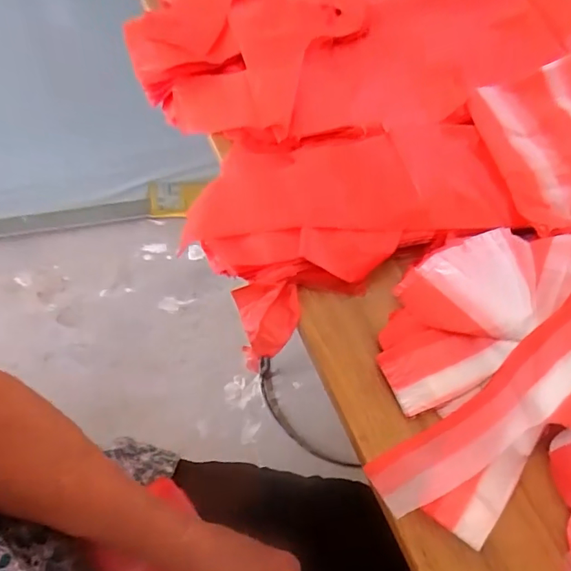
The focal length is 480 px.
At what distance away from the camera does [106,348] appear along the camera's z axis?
2.824ft

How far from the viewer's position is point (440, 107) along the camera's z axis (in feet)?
1.595

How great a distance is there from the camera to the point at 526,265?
359mm

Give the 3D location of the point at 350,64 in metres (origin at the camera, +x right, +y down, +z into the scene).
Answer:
(0.070, -0.216, 0.502)

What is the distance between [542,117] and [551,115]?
11 millimetres

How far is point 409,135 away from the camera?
461 millimetres

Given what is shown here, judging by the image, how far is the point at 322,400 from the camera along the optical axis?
802mm

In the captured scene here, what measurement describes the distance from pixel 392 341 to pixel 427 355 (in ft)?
0.093

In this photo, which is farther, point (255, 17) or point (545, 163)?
point (255, 17)

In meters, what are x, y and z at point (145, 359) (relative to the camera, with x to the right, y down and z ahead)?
(-0.228, 0.131, 0.847)

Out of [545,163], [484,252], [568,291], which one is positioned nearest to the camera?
[568,291]

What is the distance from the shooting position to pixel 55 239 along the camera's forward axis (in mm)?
969

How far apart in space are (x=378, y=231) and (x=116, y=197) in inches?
27.94

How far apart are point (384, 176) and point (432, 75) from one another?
15.5 centimetres

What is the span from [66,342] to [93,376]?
84mm

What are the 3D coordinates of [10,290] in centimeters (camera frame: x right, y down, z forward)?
(-46.8, 1.7, 92.5)

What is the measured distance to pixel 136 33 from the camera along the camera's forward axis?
0.543 meters

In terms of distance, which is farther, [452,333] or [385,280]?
[385,280]

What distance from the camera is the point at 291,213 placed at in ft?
1.341

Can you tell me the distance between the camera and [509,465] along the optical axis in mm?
305

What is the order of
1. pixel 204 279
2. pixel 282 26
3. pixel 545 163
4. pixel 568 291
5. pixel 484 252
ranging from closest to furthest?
pixel 568 291
pixel 484 252
pixel 545 163
pixel 282 26
pixel 204 279

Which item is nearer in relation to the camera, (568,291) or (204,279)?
(568,291)

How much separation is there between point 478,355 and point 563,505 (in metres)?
0.117
